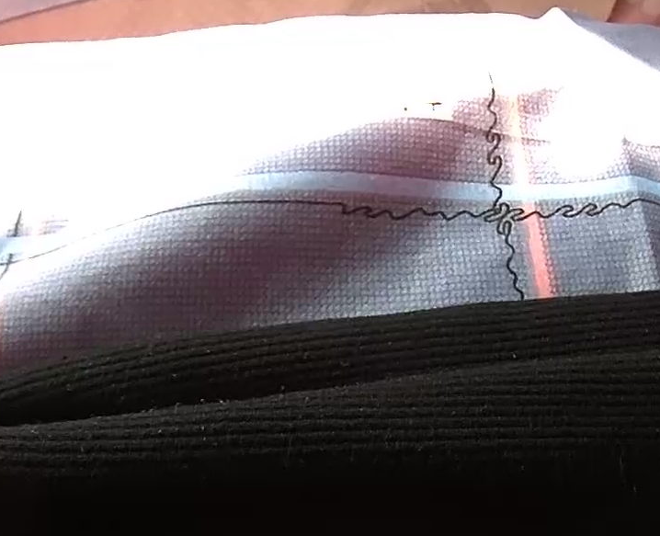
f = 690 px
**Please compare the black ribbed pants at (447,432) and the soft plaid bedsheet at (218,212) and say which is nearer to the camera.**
the black ribbed pants

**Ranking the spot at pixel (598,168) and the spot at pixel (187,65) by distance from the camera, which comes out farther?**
the spot at pixel (187,65)

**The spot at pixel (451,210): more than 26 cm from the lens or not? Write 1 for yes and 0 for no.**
0

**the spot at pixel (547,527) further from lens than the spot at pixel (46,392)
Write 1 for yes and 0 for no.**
0

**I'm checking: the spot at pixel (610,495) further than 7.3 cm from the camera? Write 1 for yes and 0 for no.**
1

